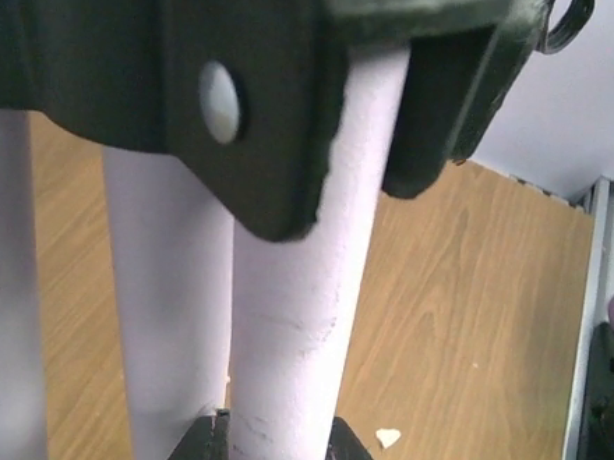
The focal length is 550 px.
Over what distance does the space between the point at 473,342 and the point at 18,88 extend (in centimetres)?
44.7

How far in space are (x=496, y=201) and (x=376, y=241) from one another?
153mm

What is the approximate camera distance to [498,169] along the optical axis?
2.176 ft

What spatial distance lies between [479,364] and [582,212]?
247 millimetres

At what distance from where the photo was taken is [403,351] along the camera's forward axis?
429mm

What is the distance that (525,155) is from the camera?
64.2cm

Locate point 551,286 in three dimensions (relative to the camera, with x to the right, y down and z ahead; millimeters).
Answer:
(222, 52, 510)

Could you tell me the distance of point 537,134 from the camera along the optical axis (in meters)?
0.62

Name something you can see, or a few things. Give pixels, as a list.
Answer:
- black hinge block (243, 53)

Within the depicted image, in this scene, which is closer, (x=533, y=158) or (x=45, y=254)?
(x=45, y=254)

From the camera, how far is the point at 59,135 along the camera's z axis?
491 millimetres

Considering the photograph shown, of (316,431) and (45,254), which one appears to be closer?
(316,431)

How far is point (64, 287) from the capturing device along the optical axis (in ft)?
1.30

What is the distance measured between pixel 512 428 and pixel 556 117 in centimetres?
34.7

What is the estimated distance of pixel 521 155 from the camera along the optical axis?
644 millimetres

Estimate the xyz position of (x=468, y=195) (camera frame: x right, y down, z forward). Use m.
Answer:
(0.161, -0.034, 0.565)

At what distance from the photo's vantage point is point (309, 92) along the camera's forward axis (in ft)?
0.12

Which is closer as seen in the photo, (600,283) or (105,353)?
(105,353)
